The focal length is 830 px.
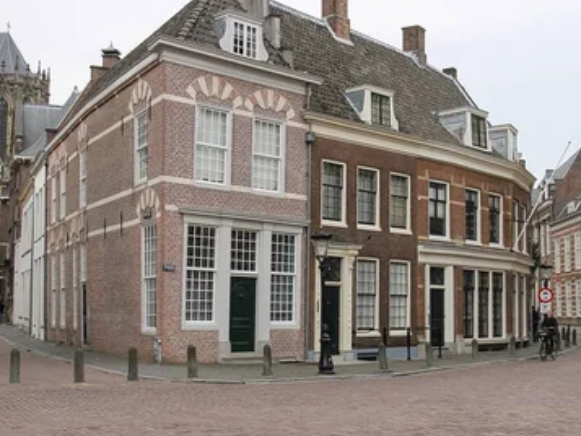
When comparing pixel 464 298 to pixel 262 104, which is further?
pixel 464 298

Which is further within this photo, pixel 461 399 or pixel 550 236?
pixel 550 236

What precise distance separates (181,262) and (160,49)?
5851 millimetres

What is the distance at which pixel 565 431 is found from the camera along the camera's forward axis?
11.5 m

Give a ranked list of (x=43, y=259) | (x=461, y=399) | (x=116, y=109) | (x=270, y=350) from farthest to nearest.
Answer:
(x=43, y=259) → (x=116, y=109) → (x=270, y=350) → (x=461, y=399)

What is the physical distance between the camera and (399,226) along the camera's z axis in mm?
29457

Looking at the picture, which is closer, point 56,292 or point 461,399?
point 461,399

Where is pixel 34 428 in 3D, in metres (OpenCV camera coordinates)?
(-3.43, 2.83, 11.12)

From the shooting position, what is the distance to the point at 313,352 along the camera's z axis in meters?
25.8

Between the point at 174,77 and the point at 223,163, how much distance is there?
2.84m

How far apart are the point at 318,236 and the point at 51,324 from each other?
19023 mm

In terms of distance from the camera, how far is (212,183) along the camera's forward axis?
77.5 ft

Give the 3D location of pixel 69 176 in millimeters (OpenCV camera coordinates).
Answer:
(-8819, -1653, 33083)

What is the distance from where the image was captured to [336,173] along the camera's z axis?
89.6 feet

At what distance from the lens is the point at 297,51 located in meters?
28.9

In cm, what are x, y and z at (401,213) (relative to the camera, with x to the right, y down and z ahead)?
(396, -15, 2965)

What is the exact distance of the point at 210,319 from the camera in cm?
2319

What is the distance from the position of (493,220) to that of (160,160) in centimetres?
1749

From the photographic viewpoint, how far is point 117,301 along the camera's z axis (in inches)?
1024

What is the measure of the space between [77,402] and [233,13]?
539 inches

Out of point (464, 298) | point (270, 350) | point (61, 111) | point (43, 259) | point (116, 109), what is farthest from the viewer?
point (61, 111)

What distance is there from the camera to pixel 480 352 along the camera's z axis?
109 feet

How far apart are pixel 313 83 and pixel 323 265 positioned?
699cm
